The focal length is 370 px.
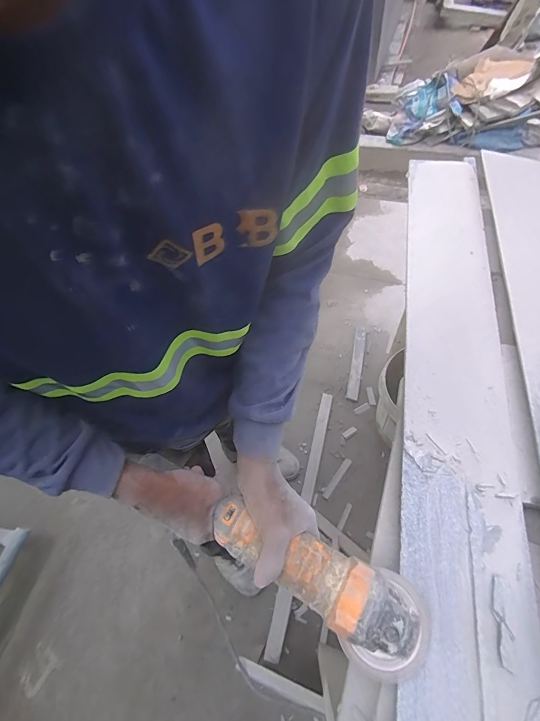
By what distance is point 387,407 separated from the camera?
1098 millimetres

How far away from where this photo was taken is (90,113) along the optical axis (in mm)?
165

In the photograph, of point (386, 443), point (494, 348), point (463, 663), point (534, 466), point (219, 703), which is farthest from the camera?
point (386, 443)

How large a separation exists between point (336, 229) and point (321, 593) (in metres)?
0.370

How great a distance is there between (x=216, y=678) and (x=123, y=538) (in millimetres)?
480

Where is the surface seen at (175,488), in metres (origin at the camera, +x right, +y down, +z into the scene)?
(-0.101, 0.137, 0.392)

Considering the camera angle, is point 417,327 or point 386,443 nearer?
point 417,327

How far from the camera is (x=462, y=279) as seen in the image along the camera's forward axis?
0.698m

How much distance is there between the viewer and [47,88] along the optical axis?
0.501 feet

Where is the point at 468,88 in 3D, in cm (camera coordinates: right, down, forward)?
(113.8, -156.3, 208.9)

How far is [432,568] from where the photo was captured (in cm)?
46.1

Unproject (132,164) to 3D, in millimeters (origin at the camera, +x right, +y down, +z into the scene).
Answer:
(-72, -102, 189)

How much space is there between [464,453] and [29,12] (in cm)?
59.4

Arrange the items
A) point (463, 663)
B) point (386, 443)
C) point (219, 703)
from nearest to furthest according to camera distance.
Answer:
point (463, 663) → point (219, 703) → point (386, 443)

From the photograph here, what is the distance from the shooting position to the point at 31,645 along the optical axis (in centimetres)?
106.5

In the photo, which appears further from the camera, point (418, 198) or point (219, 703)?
point (219, 703)

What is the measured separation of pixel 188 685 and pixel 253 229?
1269 mm

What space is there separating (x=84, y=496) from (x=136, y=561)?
264 mm

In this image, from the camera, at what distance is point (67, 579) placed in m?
1.131

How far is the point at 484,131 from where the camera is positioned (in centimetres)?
206.8

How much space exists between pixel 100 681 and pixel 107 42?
1.428 metres

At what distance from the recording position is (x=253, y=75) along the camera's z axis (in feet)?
0.622

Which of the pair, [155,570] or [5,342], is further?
[155,570]
